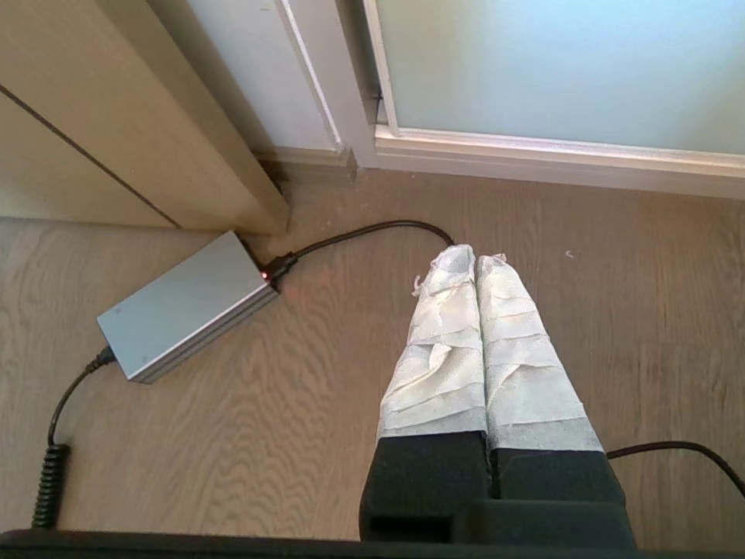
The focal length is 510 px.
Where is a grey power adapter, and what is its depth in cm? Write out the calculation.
Location: (199, 300)
Edge pixels: (115, 356), (255, 262)
Size in pixels = √((255 − 115)² + (356 − 262)²) = 169 px
True size ≈ 21.1 cm
Depth = focal length × true size / size in pixels = 510 × 21.1 / 169 = 63.7 cm
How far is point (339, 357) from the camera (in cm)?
68.9
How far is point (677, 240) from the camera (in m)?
0.72
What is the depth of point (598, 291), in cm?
70.4
